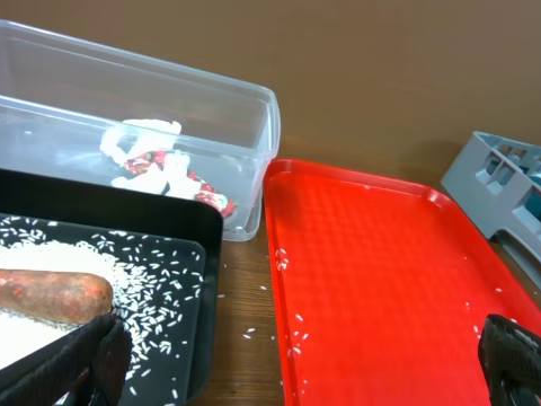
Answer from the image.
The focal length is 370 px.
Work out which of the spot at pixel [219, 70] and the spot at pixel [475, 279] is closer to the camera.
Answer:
the spot at pixel [475, 279]
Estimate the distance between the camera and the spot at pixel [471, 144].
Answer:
0.563 m
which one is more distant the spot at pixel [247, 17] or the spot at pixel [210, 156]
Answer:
the spot at pixel [247, 17]
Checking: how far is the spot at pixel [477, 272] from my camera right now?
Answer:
0.420 m
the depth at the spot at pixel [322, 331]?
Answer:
0.304 m
